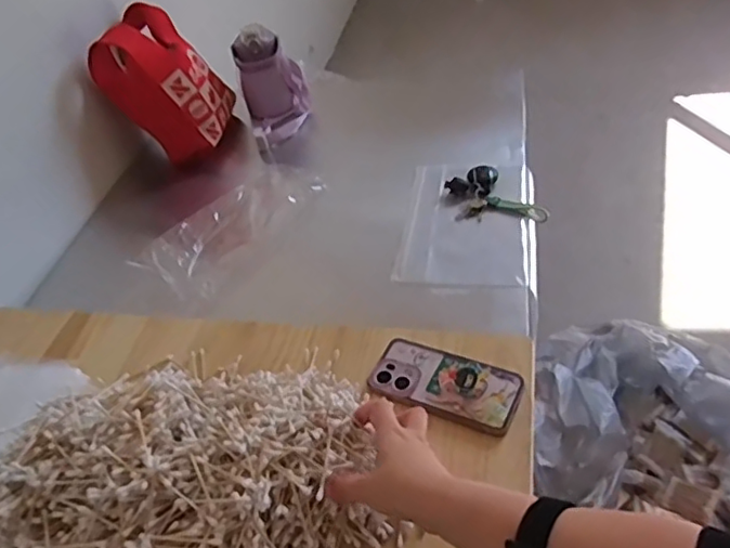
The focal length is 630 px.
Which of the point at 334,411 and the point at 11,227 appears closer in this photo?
the point at 334,411

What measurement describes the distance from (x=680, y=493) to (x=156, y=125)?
3.686 ft

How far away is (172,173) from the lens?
127.1 centimetres

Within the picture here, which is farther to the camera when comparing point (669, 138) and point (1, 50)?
point (669, 138)

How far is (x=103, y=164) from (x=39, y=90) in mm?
170

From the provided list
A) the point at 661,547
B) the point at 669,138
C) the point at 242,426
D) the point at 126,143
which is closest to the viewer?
the point at 661,547

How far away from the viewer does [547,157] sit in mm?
1600

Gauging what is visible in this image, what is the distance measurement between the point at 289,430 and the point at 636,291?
108.8 centimetres

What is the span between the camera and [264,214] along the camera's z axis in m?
1.063

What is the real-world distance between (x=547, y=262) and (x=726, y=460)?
543mm

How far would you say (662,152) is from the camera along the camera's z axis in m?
1.848

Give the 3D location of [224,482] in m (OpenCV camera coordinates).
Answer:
(-0.116, 0.172, 0.515)

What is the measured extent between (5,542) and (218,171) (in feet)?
2.783

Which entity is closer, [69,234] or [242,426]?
[242,426]

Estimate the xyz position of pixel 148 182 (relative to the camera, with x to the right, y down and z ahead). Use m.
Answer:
(-0.442, -0.187, 1.280)

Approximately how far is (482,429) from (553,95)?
1410mm

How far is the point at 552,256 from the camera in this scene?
4.640ft

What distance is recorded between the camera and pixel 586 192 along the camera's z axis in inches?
61.91

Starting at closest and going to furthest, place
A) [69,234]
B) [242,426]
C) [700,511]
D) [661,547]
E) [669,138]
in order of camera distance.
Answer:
[661,547] < [242,426] < [700,511] < [69,234] < [669,138]

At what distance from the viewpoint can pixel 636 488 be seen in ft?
3.327

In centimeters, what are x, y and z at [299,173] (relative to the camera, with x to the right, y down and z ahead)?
(-11.7, -17.9, 111.9)

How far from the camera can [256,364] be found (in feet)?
2.483

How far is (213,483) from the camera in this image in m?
0.514
